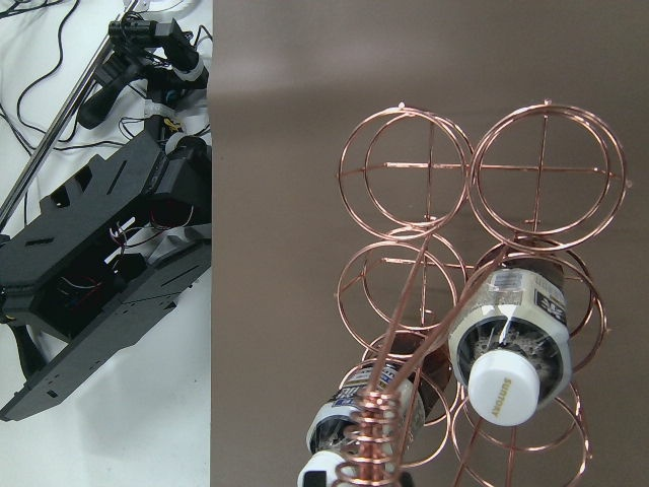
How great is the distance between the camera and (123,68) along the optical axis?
62.0cm

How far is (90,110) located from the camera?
69.7 cm

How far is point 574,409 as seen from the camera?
1.431 feet

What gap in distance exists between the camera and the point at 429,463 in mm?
478

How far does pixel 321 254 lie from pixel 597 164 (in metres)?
0.279

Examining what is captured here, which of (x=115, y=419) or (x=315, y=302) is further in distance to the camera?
(x=115, y=419)

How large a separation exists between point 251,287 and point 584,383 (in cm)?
34.8

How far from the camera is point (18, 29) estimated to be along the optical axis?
77.7cm

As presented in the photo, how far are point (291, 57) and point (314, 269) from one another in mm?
235

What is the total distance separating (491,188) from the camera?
0.459m

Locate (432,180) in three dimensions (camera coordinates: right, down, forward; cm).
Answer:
(10.9, -6.7, 47.7)

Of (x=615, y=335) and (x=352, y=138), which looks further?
(x=352, y=138)

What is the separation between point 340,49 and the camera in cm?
50.4

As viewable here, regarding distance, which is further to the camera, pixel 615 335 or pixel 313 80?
pixel 313 80

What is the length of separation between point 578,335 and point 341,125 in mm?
311

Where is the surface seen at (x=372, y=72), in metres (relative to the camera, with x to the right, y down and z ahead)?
(0.050, -0.182, 0.494)

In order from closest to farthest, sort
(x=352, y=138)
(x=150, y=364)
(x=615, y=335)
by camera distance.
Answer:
(x=615, y=335)
(x=352, y=138)
(x=150, y=364)

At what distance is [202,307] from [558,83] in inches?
20.23

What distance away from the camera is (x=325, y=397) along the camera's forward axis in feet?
1.681

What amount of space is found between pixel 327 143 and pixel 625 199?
0.951ft

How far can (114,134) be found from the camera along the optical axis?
717 mm

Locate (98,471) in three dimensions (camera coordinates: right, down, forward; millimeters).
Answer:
(-352, 350, 731)

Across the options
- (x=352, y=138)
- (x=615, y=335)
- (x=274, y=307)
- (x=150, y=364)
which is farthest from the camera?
(x=150, y=364)
